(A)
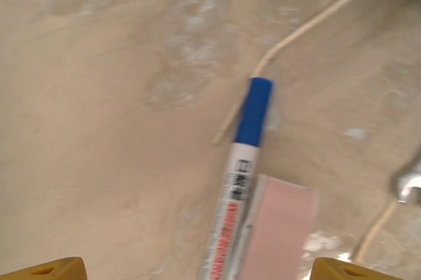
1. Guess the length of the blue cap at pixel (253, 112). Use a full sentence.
Based on the photo, the length of the blue cap at pixel (253, 112) is estimated at 1.3in.
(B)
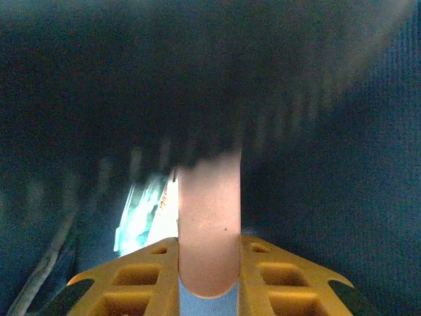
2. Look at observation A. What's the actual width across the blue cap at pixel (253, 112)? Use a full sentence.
Width-wise, the blue cap at pixel (253, 112) comes in at 0.5in.
